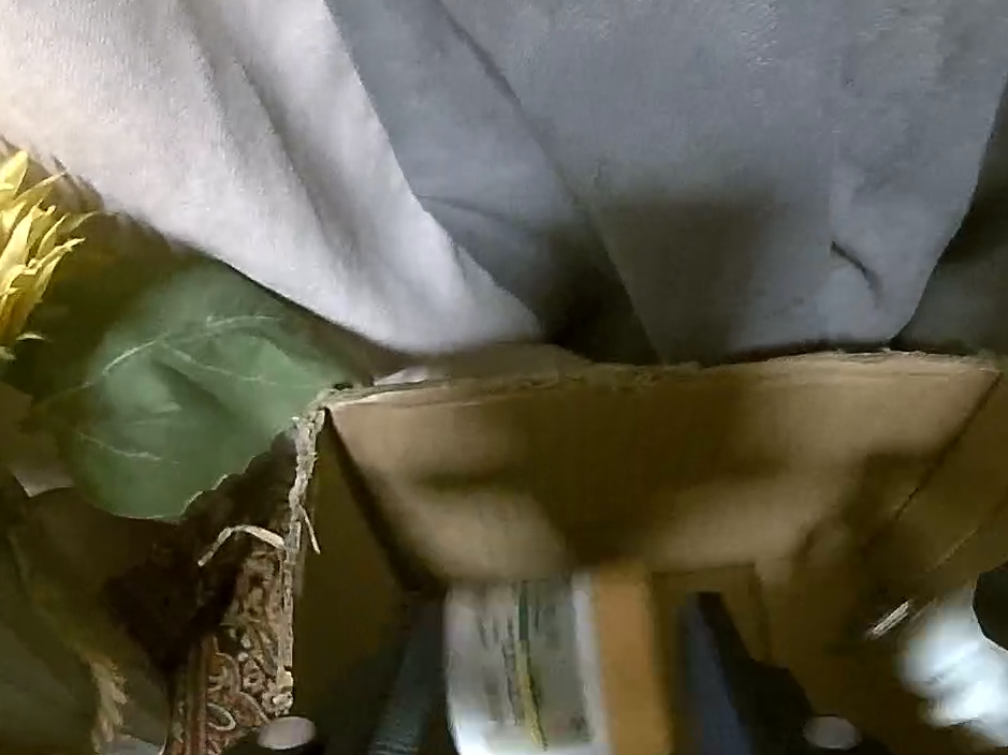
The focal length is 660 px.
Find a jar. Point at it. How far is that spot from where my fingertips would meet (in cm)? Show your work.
Where the fingertips would meet: at (557, 612), depth ≈ 13.1 cm
Jar: at (561, 675), depth ≈ 9.5 cm
Ahead = object depth − fingertip depth = 9.5 − 13.1 = -3.6 cm
Right of the fingertips ≈ 0.1 cm
Down from the fingertips ≈ 0.0 cm
Total distance = √(ahead² + right² + down²) = √((-3.6)² + 0.1² + 0.0²) = 3.6 cm
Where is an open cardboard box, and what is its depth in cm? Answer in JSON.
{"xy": [674, 444], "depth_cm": 21.0}
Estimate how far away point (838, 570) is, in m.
0.299
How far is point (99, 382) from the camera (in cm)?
15.5
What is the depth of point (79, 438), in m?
0.148
